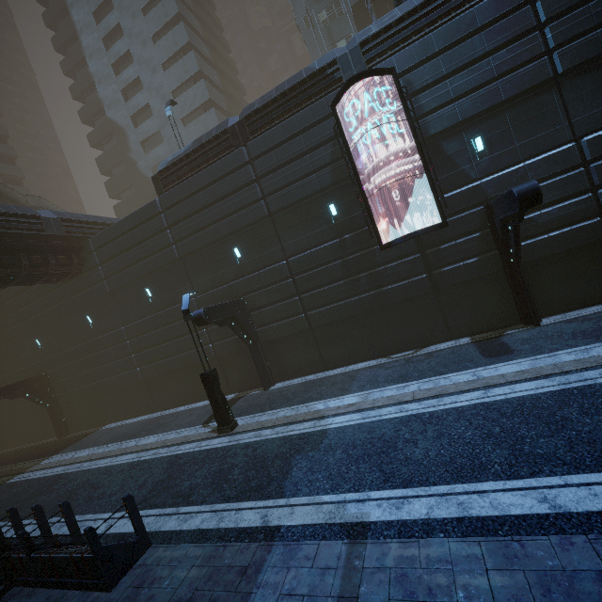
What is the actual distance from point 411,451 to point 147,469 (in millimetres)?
9446

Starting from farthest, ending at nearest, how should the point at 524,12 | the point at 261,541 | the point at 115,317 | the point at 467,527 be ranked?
the point at 115,317, the point at 524,12, the point at 261,541, the point at 467,527

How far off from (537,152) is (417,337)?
8.34m

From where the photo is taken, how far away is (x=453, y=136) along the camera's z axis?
473 inches

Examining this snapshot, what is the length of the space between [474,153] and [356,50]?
21.9 feet

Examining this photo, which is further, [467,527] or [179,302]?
[179,302]

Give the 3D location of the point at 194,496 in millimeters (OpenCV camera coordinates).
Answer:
(-2851, 5213, 8039)

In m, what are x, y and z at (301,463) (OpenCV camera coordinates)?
(0.01, 4.20, 7.79)

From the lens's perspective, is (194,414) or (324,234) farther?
(194,414)

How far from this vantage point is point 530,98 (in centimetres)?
1107

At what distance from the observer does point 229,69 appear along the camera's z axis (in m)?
39.8

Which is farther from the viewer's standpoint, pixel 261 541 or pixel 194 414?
pixel 194 414

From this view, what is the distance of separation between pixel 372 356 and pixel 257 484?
8423 millimetres

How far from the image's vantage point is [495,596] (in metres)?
3.56

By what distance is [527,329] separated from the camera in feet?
37.0

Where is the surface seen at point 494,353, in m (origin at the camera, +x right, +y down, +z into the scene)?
(6.59, 1.78, 10.26)

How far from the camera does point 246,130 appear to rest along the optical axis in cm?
1495

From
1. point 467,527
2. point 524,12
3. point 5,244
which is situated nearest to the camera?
point 467,527

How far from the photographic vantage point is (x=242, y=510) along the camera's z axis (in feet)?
22.2

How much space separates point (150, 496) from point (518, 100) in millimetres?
18367

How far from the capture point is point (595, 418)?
5758mm

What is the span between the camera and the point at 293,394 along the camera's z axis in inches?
527

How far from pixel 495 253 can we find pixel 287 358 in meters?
10.5
